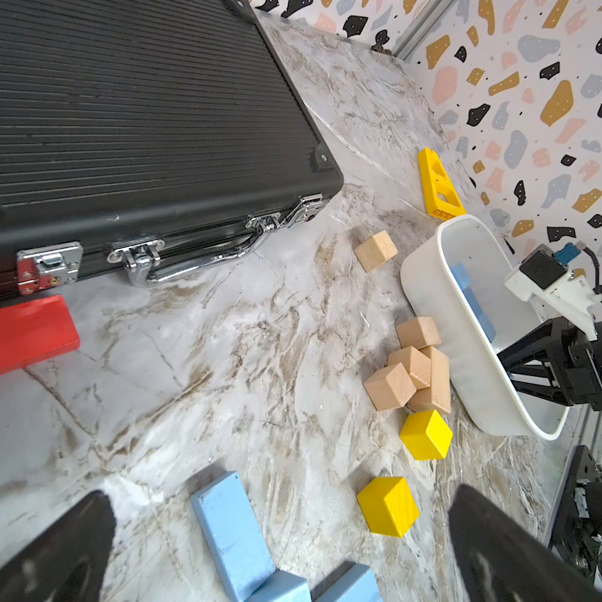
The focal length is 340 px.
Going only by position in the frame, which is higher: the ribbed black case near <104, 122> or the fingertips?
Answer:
the ribbed black case near <104, 122>
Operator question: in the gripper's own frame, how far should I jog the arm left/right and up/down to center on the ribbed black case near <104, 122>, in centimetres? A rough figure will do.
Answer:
left 10 centimetres, up 9 centimetres
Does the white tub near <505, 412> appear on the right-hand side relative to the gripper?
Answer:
yep
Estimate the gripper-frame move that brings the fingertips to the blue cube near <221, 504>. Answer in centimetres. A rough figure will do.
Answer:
left 4 centimetres, down 10 centimetres, forward 7 centimetres
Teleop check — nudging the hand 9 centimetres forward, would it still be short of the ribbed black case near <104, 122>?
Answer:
yep
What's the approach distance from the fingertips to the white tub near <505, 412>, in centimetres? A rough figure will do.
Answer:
21 centimetres
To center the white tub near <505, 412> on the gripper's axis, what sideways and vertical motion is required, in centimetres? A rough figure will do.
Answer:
right 23 centimetres, down 16 centimetres
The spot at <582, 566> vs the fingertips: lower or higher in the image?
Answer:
lower
